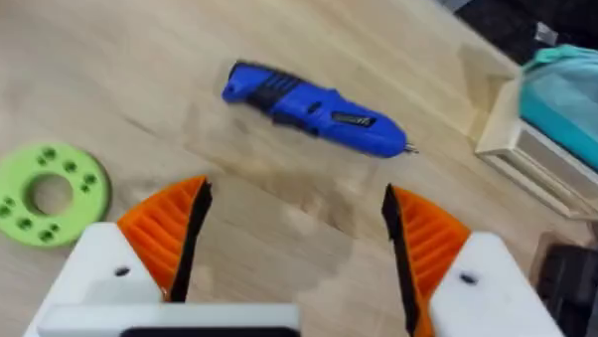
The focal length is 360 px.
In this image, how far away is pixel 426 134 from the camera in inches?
17.87

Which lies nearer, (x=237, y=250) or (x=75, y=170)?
(x=75, y=170)

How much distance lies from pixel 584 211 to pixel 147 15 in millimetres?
589

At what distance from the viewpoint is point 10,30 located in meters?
0.32

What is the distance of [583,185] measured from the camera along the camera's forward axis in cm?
46.6

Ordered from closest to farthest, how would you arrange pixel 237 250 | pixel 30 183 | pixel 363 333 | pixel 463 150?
pixel 30 183, pixel 237 250, pixel 363 333, pixel 463 150

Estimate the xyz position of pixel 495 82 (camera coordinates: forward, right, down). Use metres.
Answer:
(0.491, 0.265, -0.117)

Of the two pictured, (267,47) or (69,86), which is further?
(267,47)

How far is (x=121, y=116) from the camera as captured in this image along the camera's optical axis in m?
0.35

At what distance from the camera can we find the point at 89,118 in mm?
338

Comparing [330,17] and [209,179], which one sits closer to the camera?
[209,179]

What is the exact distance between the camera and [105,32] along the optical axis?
0.34 m

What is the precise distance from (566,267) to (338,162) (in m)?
0.33

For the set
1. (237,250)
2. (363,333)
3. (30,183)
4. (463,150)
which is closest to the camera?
(30,183)

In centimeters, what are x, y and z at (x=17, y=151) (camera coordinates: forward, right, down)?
(30.3, -23.7, -1.4)

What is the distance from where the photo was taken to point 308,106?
364mm

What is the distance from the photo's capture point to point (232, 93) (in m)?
0.35

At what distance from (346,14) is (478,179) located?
0.881 ft

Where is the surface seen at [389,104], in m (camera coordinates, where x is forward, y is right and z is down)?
(0.440, 0.110, -0.077)

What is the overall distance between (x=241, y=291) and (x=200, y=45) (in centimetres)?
25.7

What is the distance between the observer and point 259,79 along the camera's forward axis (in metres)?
0.35

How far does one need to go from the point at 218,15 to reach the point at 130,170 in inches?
7.17

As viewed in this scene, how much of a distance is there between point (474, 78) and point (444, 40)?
2.55 inches
